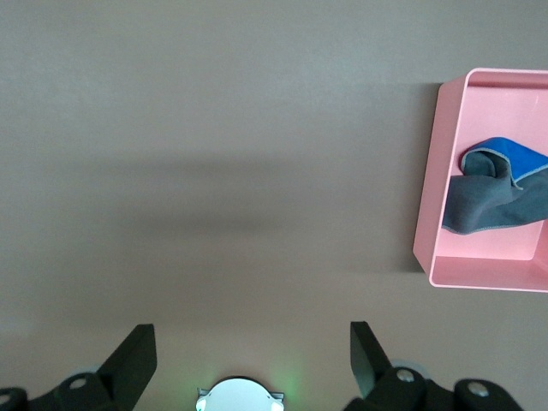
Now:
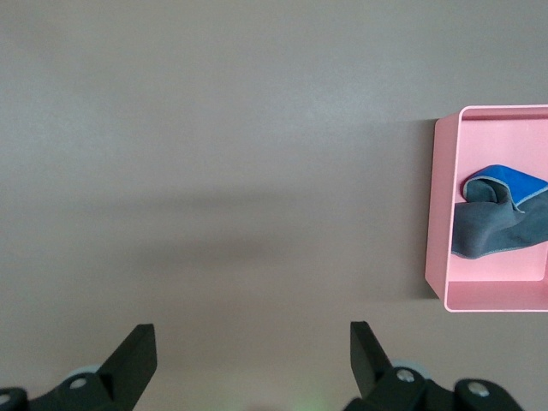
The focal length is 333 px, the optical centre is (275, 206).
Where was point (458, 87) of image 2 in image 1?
[468, 49]
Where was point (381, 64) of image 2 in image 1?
[386, 17]
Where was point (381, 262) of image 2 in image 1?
[369, 232]
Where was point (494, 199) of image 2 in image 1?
[493, 174]
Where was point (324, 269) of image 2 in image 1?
[309, 236]
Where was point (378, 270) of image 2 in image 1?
[365, 240]
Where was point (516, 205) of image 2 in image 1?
[515, 181]
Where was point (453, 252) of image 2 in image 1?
[443, 226]
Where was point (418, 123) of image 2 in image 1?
[420, 87]
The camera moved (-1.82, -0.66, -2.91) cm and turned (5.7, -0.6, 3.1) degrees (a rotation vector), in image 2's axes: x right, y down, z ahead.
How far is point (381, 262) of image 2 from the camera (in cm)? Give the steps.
In image 1: (369, 232)
Lens distortion: small
With the camera's turn undone = (369, 232) rotated by (-5.7, 0.6, -3.1) degrees = (376, 260)
Disparity in x = 376 - 381 = -5 px, too small to triangulate
Estimated depth: about 62.5 cm
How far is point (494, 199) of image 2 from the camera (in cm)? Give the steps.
In image 1: (493, 174)
Lens distortion: small
With the camera's turn undone = (493, 174) rotated by (-5.7, 0.6, -3.1) degrees = (495, 195)
Disparity in y = 195 - 199 = -4 px, too small to triangulate
Estimated depth: about 56.3 cm
